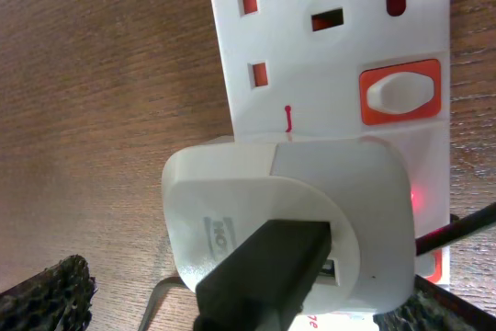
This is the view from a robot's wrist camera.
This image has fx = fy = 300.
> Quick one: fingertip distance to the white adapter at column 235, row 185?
3.7 cm.
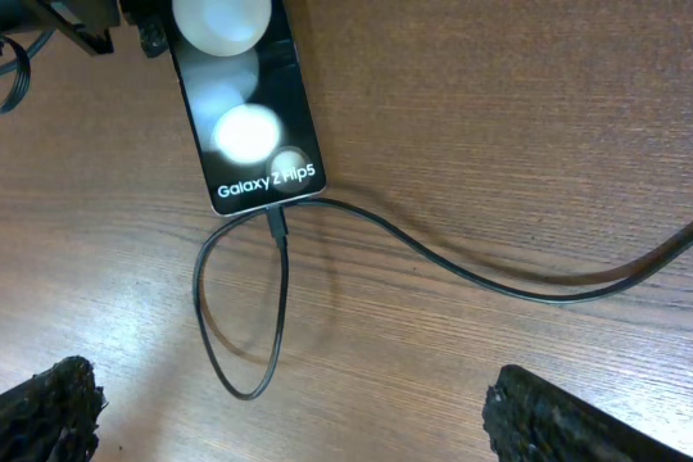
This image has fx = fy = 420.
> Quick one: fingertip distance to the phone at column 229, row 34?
20.5 cm.
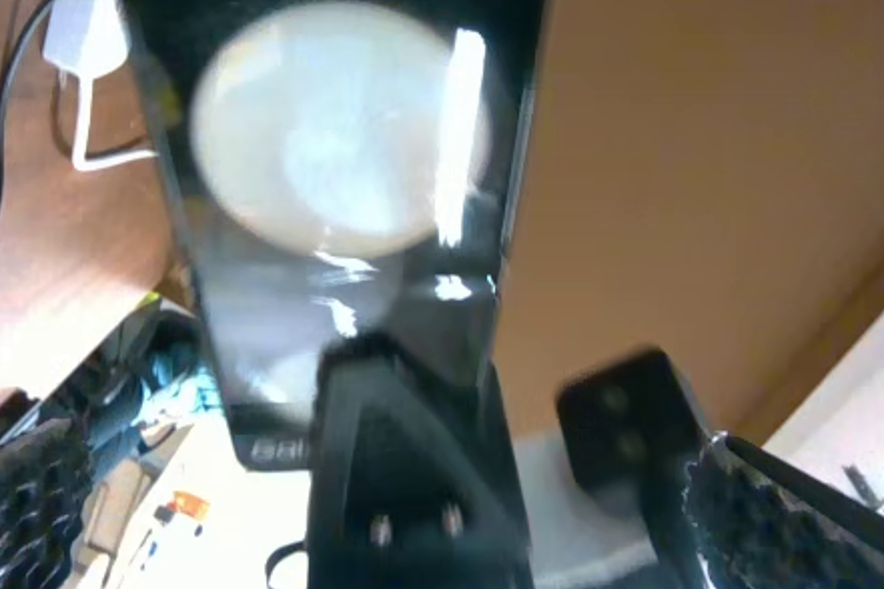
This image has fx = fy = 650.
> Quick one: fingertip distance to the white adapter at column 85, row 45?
36.0 cm.
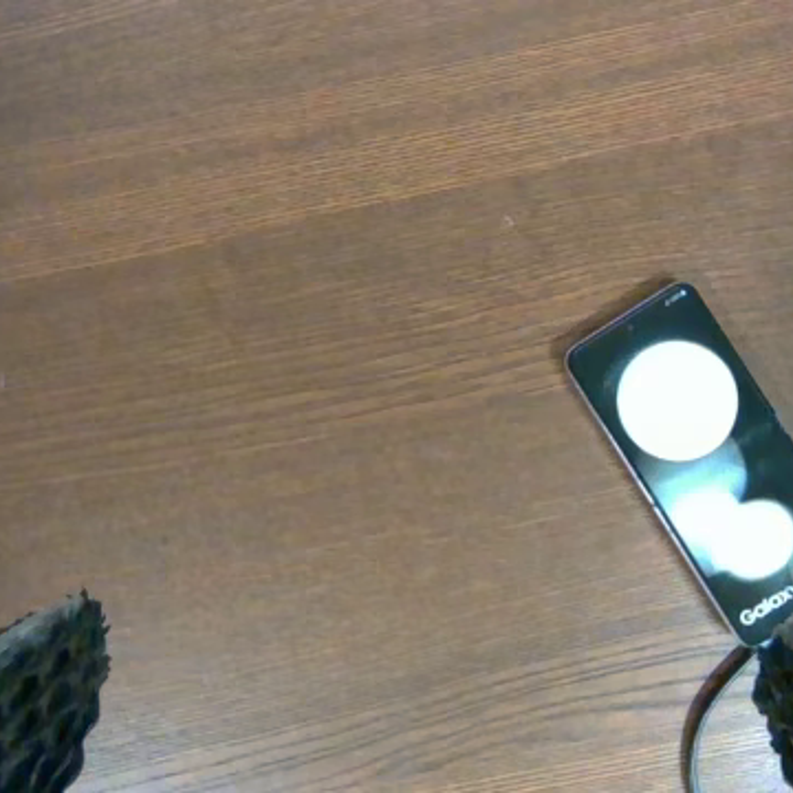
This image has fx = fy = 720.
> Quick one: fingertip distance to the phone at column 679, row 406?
26.5 cm.
